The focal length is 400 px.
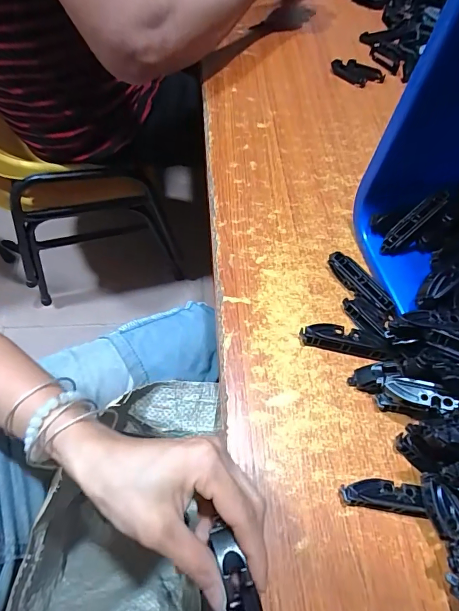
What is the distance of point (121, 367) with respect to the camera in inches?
18.99

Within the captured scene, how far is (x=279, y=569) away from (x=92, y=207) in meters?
0.704

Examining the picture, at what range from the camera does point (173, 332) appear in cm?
53.9

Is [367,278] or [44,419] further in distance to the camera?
[367,278]

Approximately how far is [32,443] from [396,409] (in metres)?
0.276

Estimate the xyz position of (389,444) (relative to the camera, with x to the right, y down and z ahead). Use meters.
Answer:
(0.131, 0.114, 0.324)

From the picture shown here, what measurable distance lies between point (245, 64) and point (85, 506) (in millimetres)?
657

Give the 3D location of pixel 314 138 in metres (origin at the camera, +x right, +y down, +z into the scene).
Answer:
(0.108, -0.212, 0.501)

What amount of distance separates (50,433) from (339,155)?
1.429ft

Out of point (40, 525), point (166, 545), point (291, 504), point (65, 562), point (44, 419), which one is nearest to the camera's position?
point (166, 545)

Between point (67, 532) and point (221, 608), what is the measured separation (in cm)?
31.4

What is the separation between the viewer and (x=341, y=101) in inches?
21.43

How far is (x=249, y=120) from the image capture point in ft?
1.648

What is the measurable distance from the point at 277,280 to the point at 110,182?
1.583 ft

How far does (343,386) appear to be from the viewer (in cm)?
34.6

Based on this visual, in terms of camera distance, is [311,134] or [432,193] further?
[311,134]

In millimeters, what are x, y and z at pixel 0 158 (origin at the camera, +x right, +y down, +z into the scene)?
(-375, -241, 649)

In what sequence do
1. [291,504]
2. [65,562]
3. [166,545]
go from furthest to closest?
[65,562] > [291,504] > [166,545]

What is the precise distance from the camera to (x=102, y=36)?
1.391ft

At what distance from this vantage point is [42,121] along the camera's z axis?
0.610 m

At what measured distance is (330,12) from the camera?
2.212ft

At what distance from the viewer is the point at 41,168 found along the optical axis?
0.686 metres

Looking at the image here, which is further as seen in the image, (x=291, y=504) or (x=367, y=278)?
(x=367, y=278)
